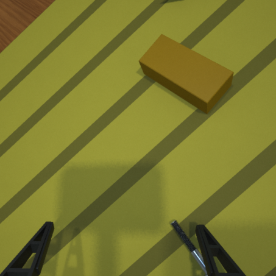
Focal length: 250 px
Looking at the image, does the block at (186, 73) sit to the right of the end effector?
Yes

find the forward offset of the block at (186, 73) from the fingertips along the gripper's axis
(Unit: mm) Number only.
69

